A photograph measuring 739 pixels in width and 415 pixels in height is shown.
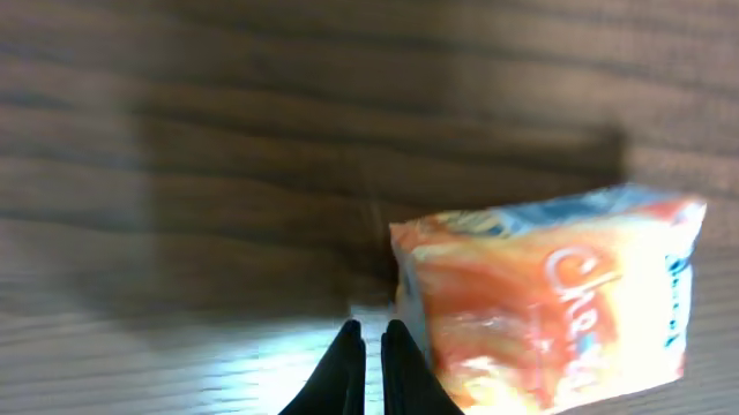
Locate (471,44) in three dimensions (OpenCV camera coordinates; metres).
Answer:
(0.026, -0.043, 0.097)

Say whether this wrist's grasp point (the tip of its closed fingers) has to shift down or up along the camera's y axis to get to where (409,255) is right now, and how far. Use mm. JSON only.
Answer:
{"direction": "up", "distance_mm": 22}

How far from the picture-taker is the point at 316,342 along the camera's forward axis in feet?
0.346

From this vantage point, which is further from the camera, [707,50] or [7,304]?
[707,50]

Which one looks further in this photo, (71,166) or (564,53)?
(564,53)

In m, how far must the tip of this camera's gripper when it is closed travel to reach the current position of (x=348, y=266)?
0.020

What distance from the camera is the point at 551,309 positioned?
3.50 inches

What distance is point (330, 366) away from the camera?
0.224 feet

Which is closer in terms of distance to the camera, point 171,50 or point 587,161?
point 171,50

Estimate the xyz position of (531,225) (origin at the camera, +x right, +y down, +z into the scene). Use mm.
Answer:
(40, 4, 93)

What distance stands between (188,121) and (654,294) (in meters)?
0.122

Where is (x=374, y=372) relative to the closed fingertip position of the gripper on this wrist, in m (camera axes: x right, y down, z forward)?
(0.001, 0.015, 0.016)

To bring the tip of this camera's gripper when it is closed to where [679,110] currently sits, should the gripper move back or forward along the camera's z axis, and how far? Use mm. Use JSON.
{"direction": "forward", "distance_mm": 21}

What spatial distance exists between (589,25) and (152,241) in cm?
12.9

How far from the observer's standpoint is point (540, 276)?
0.089 meters

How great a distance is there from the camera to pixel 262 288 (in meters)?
0.099

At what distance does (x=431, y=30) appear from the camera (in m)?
0.094

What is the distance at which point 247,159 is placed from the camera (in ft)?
0.298

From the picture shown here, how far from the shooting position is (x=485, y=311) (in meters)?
0.088

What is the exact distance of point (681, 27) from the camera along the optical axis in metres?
0.110

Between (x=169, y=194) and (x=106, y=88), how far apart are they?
0.026 metres

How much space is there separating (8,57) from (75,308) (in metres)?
0.057

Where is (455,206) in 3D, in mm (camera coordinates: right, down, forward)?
(23, 0, 106)

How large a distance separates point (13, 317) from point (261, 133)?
7.2cm

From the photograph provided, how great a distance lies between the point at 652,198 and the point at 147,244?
0.428ft
